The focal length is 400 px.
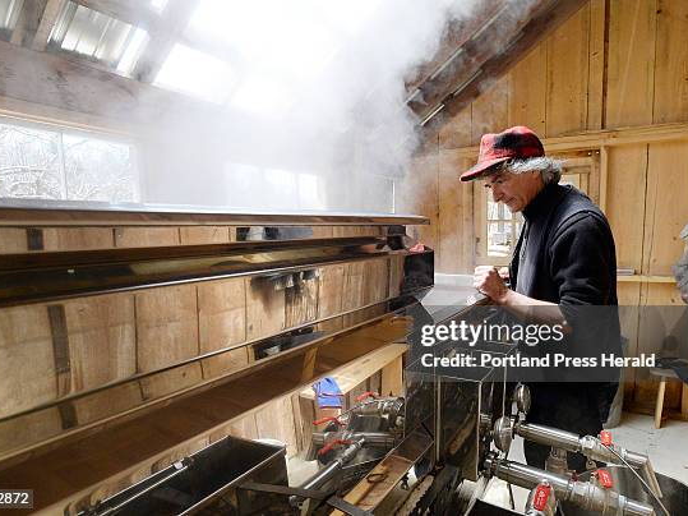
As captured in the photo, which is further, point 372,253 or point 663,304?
point 663,304

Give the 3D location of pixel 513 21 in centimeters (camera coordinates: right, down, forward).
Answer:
(136, -190, 325)

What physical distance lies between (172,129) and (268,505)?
2.23 metres

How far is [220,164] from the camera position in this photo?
2620mm

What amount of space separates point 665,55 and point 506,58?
1209 mm

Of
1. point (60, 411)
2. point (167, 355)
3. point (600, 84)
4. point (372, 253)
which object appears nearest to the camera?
point (60, 411)

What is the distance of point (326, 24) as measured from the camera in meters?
2.55

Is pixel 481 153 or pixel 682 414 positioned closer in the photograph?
pixel 481 153

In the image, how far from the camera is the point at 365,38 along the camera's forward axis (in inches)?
110

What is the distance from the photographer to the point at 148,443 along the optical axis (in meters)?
0.53

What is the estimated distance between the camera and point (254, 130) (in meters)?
2.75

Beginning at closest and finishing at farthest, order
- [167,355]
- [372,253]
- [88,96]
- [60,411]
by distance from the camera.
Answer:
[60,411], [167,355], [372,253], [88,96]

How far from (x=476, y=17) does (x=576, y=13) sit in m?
1.29

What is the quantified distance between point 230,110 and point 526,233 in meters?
1.96

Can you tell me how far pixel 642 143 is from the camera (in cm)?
343

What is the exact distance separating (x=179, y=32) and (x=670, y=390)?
14.9ft

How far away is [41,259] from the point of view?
17.2 inches

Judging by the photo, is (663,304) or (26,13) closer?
(26,13)

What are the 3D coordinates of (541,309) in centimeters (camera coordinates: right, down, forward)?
(68, 18, 139)

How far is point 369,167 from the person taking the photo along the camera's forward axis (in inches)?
143

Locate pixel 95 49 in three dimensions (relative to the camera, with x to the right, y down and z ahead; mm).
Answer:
(-1190, -997, 1894)

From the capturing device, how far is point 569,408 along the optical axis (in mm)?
1495

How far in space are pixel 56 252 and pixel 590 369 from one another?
1662 mm
